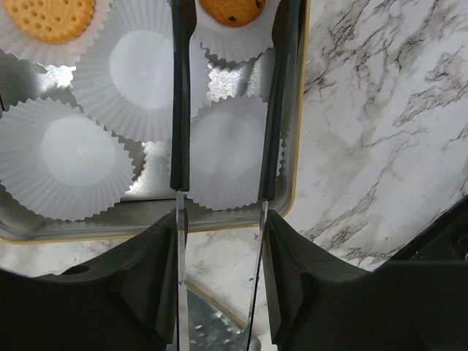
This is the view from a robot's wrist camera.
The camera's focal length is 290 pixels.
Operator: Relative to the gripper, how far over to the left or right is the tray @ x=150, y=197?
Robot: Should be 60 mm to the left.
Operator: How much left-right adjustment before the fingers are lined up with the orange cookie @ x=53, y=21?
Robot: My estimate is 96 mm to the left.
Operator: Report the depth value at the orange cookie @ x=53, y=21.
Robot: About 160 mm from the camera.
